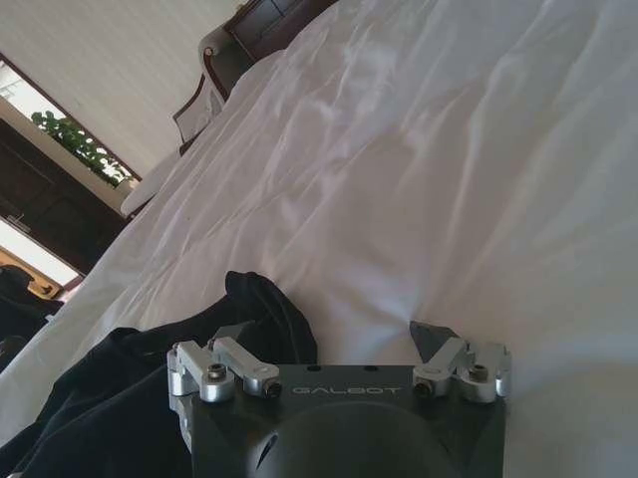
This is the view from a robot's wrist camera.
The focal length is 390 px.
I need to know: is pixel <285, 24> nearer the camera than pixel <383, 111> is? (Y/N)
N.
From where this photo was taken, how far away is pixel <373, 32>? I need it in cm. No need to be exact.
60
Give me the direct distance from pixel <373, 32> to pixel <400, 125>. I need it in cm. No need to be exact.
32
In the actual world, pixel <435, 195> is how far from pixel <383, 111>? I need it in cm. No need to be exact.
18
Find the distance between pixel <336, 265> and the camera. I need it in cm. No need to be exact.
26
